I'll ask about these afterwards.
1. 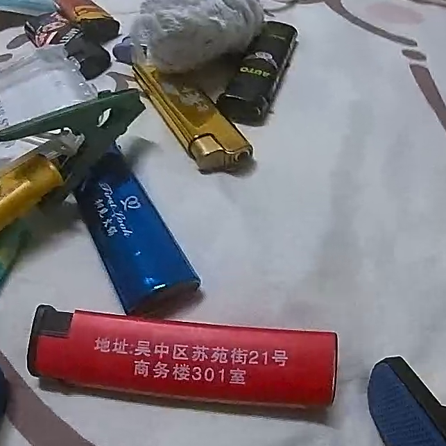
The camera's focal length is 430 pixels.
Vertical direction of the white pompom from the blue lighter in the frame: up
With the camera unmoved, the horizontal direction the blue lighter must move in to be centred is right.
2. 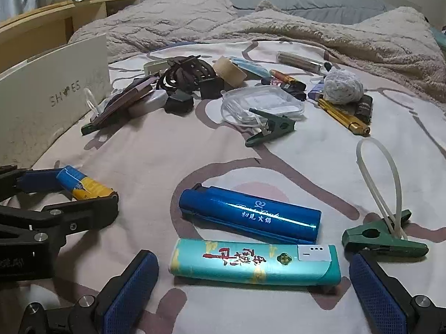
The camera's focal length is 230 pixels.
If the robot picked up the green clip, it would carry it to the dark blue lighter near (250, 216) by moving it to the left in the frame.
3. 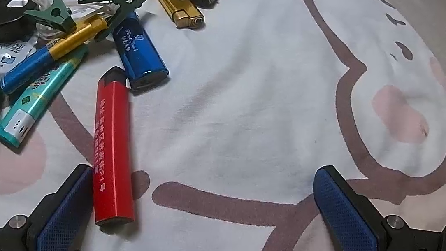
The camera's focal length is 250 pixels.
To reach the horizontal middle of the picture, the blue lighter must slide right.
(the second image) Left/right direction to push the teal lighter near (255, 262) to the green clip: right.
